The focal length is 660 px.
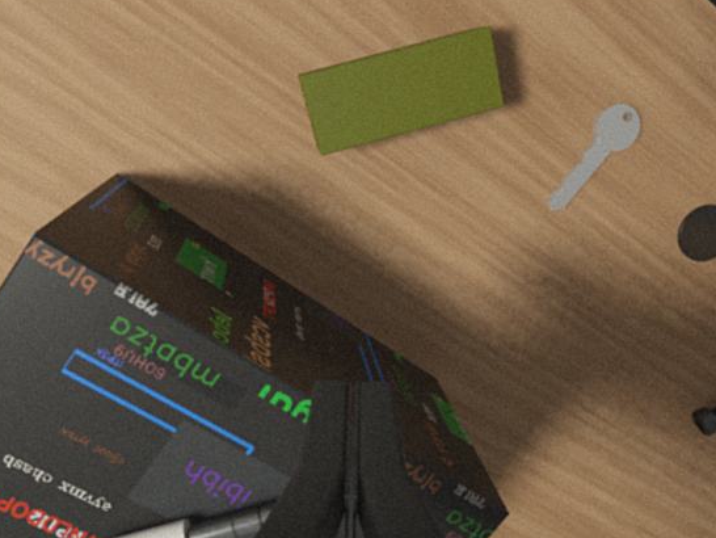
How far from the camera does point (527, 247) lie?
27.7 cm

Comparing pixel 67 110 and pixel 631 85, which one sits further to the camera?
pixel 631 85

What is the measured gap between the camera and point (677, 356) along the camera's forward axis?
0.992 ft

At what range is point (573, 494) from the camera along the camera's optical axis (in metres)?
0.32

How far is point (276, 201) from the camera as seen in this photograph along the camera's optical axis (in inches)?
10.14

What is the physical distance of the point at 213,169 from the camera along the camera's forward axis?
25.1cm

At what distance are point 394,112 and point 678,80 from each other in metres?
0.12

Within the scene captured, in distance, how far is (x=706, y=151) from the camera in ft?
0.90

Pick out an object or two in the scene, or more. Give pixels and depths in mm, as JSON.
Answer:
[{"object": "block", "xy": [401, 89], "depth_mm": 228}, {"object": "coin", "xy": [706, 232], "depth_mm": 284}, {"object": "box", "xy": [161, 407], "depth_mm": 175}, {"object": "key", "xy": [601, 146], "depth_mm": 265}]

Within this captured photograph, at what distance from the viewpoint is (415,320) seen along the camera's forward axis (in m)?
0.28

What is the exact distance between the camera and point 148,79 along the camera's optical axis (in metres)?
0.24

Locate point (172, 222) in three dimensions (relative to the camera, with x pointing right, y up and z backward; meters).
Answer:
(-0.066, 0.017, -0.236)

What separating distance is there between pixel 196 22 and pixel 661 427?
0.27 metres

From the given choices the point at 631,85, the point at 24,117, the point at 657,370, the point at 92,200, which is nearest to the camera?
the point at 92,200

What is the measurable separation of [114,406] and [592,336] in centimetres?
20.7

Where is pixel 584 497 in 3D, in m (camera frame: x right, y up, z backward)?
(0.110, -0.111, -0.319)

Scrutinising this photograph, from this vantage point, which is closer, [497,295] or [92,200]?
[92,200]

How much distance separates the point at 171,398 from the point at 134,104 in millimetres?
119
